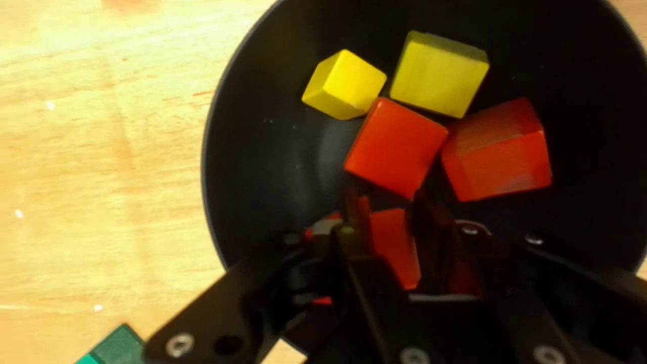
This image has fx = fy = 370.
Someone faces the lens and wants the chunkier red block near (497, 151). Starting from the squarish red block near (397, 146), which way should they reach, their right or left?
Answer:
left
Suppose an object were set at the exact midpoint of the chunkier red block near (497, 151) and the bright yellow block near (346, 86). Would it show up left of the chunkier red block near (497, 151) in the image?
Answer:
yes
